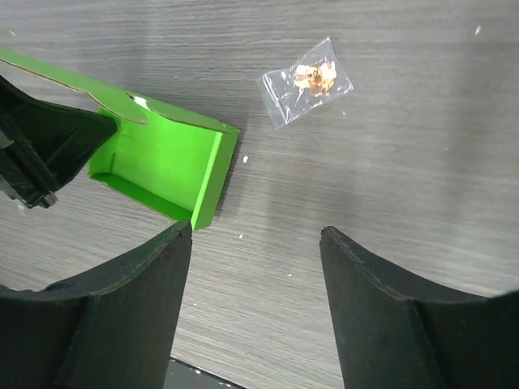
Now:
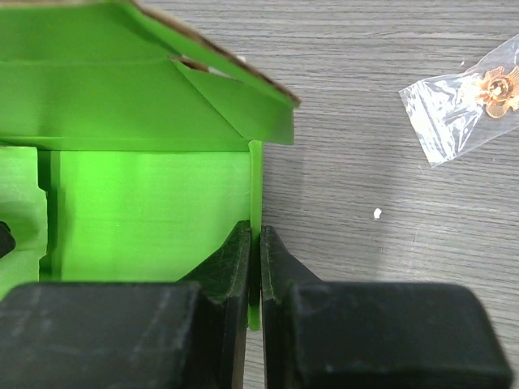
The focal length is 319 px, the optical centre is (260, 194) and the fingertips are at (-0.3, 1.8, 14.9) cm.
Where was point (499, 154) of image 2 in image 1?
[317, 120]
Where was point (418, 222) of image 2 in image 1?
[267, 164]
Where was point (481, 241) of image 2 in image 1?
[302, 177]
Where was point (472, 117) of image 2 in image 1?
[299, 96]
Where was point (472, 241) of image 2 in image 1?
[297, 177]
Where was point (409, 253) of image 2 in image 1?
[261, 183]
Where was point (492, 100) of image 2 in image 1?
[311, 84]
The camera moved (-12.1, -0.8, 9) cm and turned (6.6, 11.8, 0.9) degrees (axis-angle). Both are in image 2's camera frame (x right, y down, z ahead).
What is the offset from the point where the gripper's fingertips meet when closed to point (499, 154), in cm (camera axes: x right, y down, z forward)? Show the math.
In image 1: (317, 120)
Lens distortion: small
With the camera's turn undone = (317, 120) rotated by (-6.6, -11.8, -0.9) degrees = (249, 158)
Parallax in x = 249 - 499 = -250 px
Pixels from centre = 249 - 260 = -11 px
Depth = (focal length × move right - pixels from centre × move ahead) / parallax = (319 × (-12.1) - (-11) × 9) / (-250) = (-3859.9 - (-99)) / (-250) = -3760.9 / (-250) = 15.0 cm
Right of the camera ≈ 11.4 cm
Down from the camera ≈ -1.9 cm
From the fingertips = (right, down, depth) - fingertips = (11.4, -1.9, 15.0) - (-0.3, 1.8, 14.9) = (11.7, -3.7, 0.1) cm
Between the fingers? no
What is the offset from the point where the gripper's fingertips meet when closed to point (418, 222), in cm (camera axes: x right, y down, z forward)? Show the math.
In image 1: (267, 164)
Lens distortion: small
With the camera's turn undone = (267, 164) rotated by (-6.6, -11.8, -0.9) degrees = (200, 201)
Parallax in x = 200 - 418 = -218 px
Pixels from centre = 200 - 260 = -60 px
Depth = (focal length × move right - pixels from centre × move ahead) / parallax = (319 × (-12.1) - (-60) × 9) / (-218) = (-3859.9 - (-540)) / (-218) = -3319.9 / (-218) = 15.2 cm
Right of the camera = (x - centre x) × depth / focal length = (418 - 260) × 15.2 / 319 = 7.5 cm
Down from the camera = (y - centre y) × depth / focal length = (222 - 194) × 15.2 / 319 = 1.3 cm
From the fingertips = (right, down, depth) - fingertips = (7.5, 1.3, 15.2) - (-0.3, 1.8, 14.9) = (7.8, -0.5, 0.3) cm
Between the fingers? no
